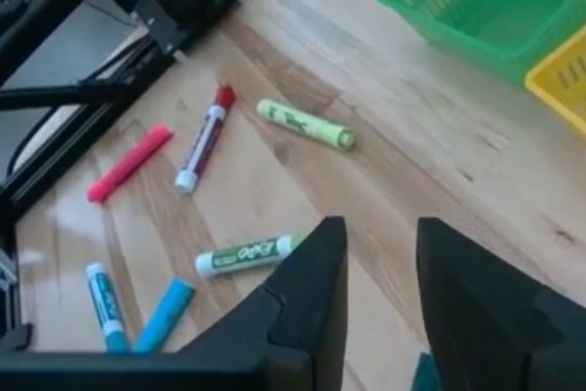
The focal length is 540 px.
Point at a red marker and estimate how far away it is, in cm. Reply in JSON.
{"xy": [191, 171], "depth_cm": 51.9}
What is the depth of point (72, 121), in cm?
73.2
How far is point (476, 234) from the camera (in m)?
0.337
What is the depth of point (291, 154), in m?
0.473
